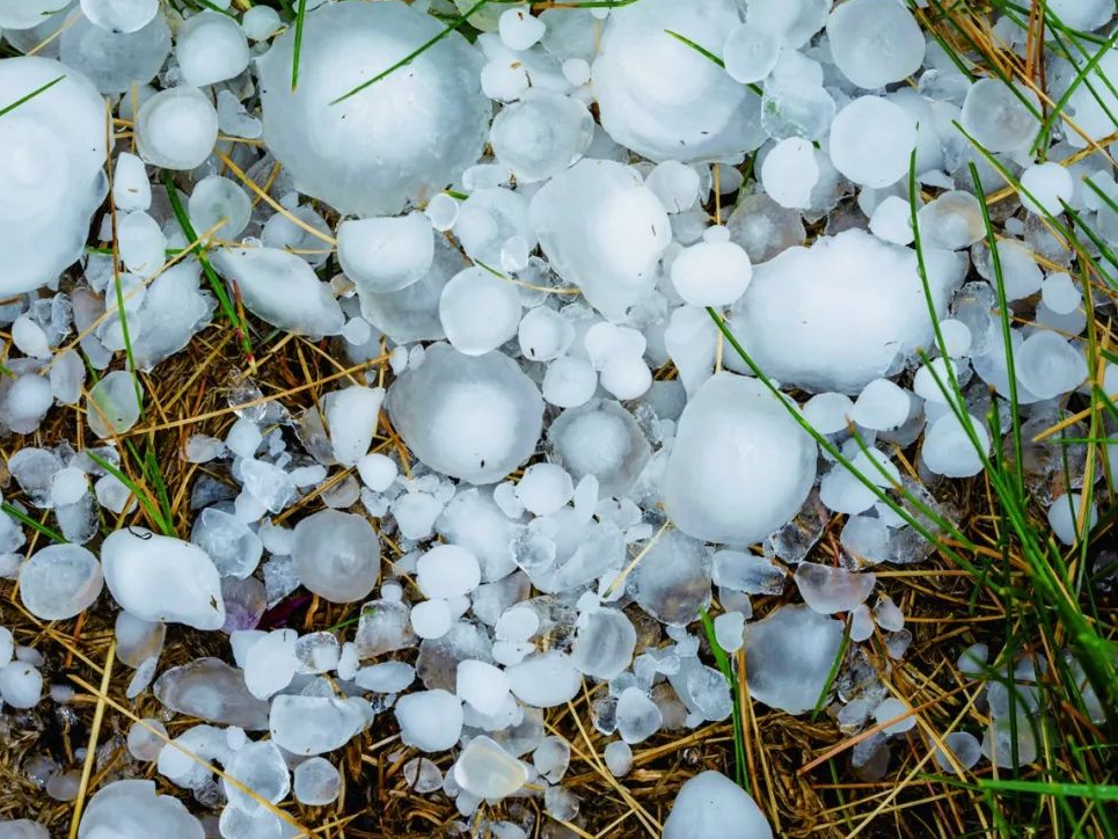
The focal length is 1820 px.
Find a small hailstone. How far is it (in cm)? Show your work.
Location: (711, 274)
Endpoints: (670, 278), (752, 267)
Size in pixels = √((752 - 670)² + (278 - 267)²) = 83 px
Physical size ≈ 1.3 cm
Distance from the camera = focal length × physical size / size in pixels = 1820 × 1.3 / 83 = 28.5 cm
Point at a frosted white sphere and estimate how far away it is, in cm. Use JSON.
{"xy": [5, 177], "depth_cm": 28.3}
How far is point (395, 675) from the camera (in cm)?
29.8
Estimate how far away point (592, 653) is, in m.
0.293
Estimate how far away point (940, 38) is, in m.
0.297
